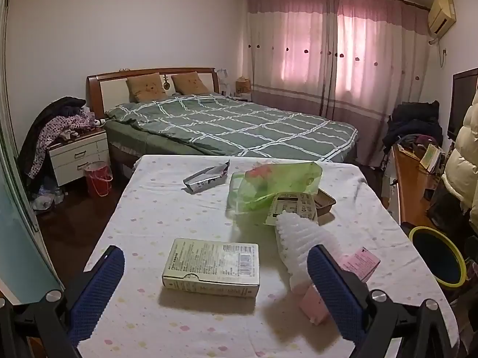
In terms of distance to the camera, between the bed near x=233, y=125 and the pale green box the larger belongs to the bed.
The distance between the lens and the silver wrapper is 504 millimetres.
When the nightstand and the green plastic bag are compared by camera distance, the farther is the nightstand.
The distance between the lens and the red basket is 1729 millimetres.
